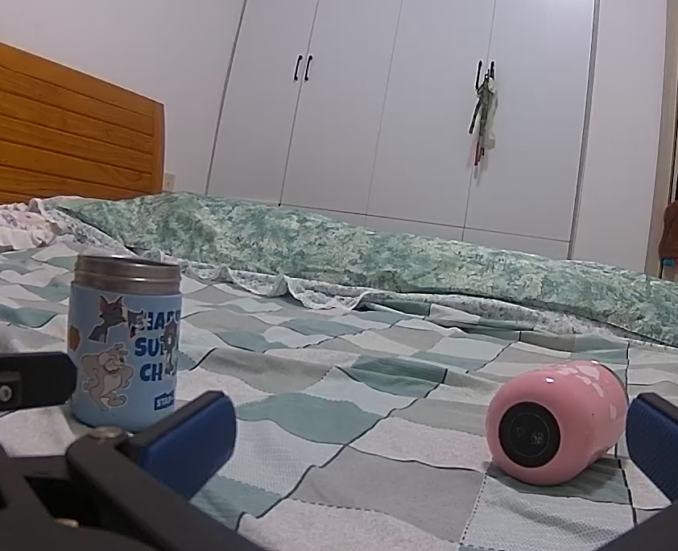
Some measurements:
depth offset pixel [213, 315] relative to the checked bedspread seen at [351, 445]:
0.46 m
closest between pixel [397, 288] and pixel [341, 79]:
pixel [397, 288]
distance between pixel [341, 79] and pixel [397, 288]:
1.72 m
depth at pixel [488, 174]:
2.39 m
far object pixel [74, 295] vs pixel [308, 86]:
pixel [308, 86]
